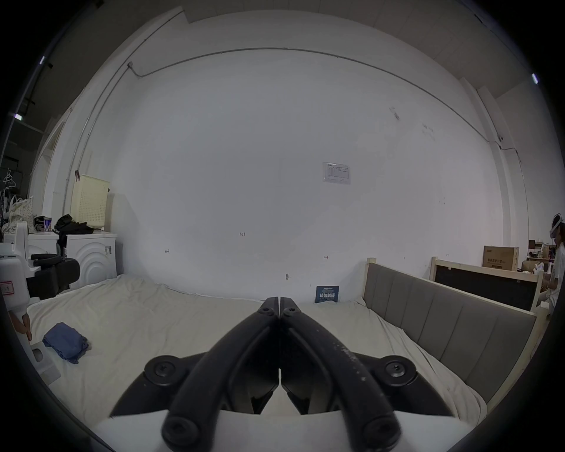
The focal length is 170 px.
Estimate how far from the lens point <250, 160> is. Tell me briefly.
Roughly 1196 millimetres from the viewpoint.

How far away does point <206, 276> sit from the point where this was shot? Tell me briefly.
Point <206, 276> sits about 1152 millimetres away.

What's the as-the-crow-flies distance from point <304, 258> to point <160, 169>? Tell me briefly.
Around 1451 millimetres.

